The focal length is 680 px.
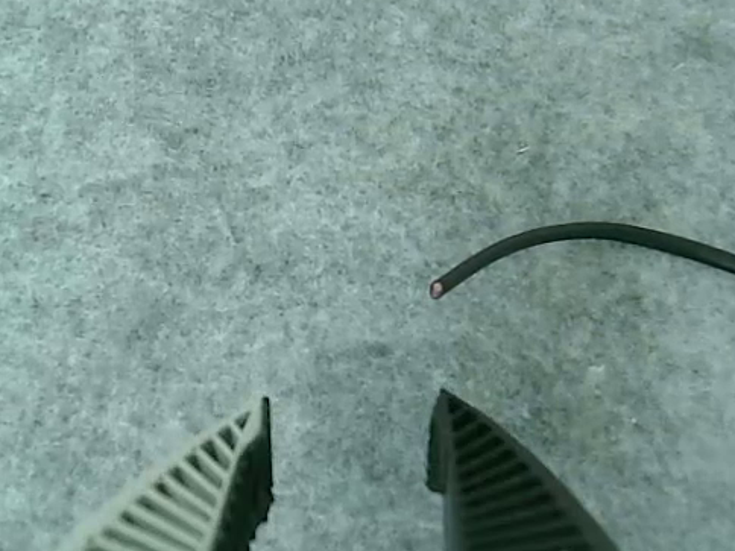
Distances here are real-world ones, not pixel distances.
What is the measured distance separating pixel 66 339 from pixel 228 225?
0.053m

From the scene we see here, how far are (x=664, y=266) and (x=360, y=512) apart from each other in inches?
4.33

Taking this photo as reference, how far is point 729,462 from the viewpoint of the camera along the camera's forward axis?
0.184 meters

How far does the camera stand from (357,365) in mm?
182

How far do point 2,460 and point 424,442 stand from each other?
0.106m

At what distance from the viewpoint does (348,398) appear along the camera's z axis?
179 millimetres

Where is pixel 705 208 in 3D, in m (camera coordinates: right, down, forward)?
(0.099, -0.019, 0.207)

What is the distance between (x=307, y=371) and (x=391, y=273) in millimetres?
36

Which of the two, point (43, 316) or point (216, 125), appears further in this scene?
point (216, 125)

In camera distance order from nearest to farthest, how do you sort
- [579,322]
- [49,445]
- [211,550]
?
[211,550] < [49,445] < [579,322]

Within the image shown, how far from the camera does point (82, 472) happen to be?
0.547ft

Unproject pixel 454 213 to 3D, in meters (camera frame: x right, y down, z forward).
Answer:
(0.025, -0.018, 0.199)

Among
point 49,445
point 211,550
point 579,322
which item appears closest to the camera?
point 211,550

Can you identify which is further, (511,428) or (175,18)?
(175,18)

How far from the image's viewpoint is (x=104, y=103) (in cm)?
19.9

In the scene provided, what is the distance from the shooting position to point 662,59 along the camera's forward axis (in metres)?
0.222

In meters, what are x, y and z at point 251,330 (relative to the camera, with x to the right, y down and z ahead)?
(-0.031, 0.015, 0.182)

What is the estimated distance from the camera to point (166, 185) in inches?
7.60

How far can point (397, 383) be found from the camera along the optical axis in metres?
0.182

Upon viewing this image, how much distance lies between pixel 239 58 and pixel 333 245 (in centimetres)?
6.6

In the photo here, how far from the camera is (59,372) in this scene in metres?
0.174
